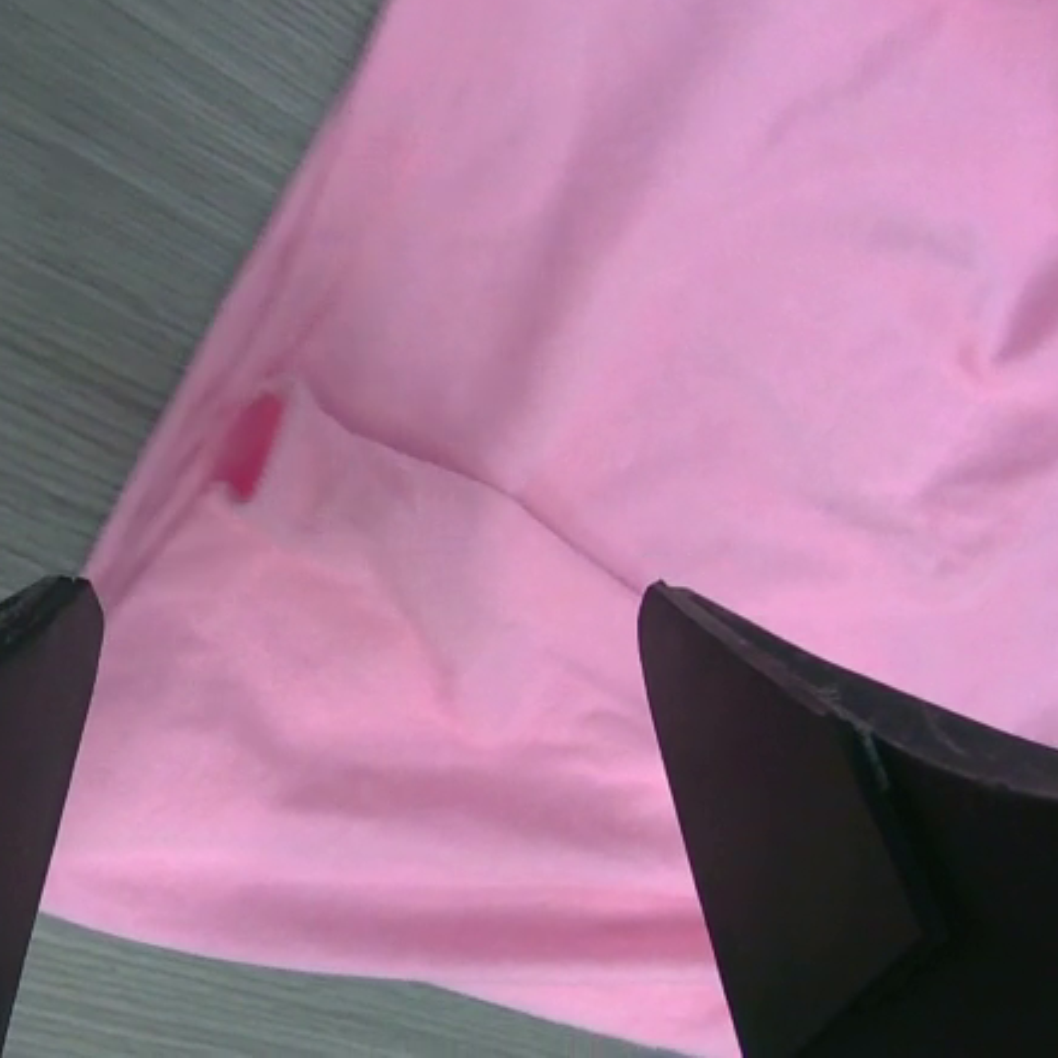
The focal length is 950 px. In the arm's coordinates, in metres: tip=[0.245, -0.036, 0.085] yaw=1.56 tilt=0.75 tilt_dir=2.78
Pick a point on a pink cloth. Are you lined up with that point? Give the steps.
Pink cloth: at (705, 253)
Going straight down, the gripper lands at: (278, 515)
Offset right in the picture ≈ 0.107 m
Offset up in the picture ≈ 0.060 m
Picture right, in the arm's axes = (cos(yaw), sin(yaw)) = (cos(1.56), sin(1.56)) = (0.011, 1.000)
Picture up, in the arm's axes = (-sin(yaw), cos(yaw)) = (-1.000, 0.011)
Move = offset right × picture right + offset up × picture up = 0.107 × (0.011, 1.000) + 0.060 × (-1.000, 0.011) = (-0.059, 0.108) m
Goal = tip + move = (0.245, -0.036) + (-0.059, 0.108) = (0.186, 0.072) m
Length of the move = √((-0.059)² + 0.108²) = 0.123 m
Lined up (within 0.02 m)? 0.123 ≥ 0.02, so no
